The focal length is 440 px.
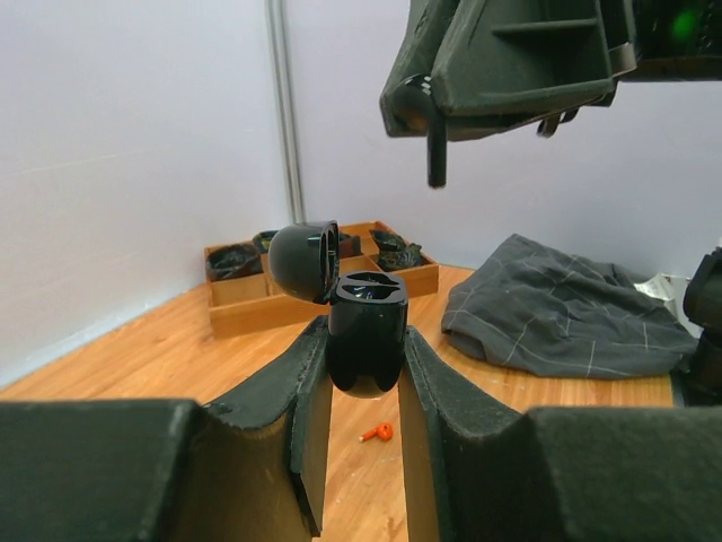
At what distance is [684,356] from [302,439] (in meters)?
0.55

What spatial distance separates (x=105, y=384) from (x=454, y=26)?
56.4 cm

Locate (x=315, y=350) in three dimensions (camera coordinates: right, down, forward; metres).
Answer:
(-0.013, 0.019, 0.112)

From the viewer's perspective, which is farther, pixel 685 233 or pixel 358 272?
pixel 685 233

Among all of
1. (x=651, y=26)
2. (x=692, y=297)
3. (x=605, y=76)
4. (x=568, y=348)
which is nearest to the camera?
(x=605, y=76)

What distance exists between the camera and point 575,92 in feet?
0.49

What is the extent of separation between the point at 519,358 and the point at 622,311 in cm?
15.8

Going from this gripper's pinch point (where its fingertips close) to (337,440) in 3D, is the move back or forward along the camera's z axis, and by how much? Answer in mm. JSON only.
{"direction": "forward", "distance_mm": 283}

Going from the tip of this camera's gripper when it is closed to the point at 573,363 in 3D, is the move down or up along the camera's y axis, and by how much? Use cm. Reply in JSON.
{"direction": "down", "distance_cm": 8.3}

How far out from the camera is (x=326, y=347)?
11.8cm

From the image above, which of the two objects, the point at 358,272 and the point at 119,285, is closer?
the point at 358,272

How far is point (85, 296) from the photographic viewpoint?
63.8 centimetres

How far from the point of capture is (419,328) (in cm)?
61.8

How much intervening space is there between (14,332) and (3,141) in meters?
0.24

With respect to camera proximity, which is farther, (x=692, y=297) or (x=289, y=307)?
(x=289, y=307)

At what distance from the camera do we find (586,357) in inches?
19.98

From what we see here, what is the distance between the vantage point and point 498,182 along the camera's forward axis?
2.604ft

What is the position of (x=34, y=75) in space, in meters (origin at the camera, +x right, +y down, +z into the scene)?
(-0.412, -0.247, 0.538)

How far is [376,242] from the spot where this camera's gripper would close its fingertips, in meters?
0.56

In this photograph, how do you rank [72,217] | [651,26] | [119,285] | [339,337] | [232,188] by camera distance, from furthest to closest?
[232,188] > [119,285] > [72,217] > [651,26] > [339,337]

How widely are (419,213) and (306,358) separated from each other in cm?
80.6

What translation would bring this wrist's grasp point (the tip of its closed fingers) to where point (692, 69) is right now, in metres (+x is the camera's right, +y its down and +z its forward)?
(0.184, -0.135, 0.098)

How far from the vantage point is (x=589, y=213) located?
74.1 cm

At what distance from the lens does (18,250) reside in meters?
0.55

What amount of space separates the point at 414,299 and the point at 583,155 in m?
0.36

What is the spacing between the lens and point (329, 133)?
919 millimetres

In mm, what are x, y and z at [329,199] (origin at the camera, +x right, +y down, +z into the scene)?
(-85, -168, 982)
